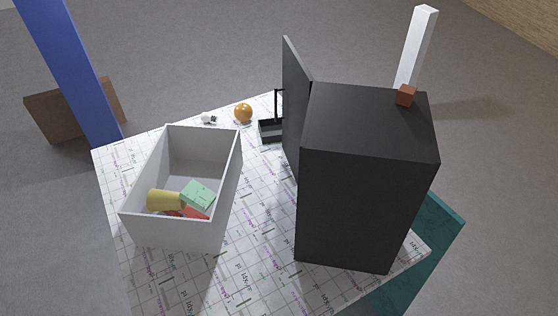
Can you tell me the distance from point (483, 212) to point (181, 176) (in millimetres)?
1791

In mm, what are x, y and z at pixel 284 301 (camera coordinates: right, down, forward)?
(15, 386, 922)

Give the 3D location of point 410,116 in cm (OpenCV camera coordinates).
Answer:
(28.7, -9.0, 74.5)

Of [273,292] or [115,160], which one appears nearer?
[273,292]

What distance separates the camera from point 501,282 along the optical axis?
1.744 m

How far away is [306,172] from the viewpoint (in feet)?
2.382

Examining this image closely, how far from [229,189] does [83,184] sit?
1.588 metres

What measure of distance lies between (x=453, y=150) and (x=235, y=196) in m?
1.872

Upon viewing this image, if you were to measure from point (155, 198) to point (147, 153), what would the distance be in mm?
351

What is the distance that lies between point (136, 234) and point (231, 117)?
66.0 cm

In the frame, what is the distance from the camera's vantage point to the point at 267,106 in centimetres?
152.8

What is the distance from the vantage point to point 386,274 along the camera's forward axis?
0.972 meters

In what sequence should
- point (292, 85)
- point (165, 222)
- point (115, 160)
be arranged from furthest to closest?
point (115, 160) > point (292, 85) > point (165, 222)

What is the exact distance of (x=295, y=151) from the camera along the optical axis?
1131 millimetres

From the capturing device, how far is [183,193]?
101.6cm

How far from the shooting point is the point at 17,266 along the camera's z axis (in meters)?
1.812

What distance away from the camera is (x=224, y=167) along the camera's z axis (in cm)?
126.5

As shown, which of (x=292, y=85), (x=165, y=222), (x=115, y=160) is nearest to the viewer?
(x=165, y=222)

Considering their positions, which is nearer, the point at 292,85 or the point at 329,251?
the point at 329,251

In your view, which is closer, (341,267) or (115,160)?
(341,267)

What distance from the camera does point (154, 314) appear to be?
899mm

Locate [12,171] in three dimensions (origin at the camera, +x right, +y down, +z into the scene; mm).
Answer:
(-1786, 91, 2294)

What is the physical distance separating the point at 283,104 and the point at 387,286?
908 millimetres
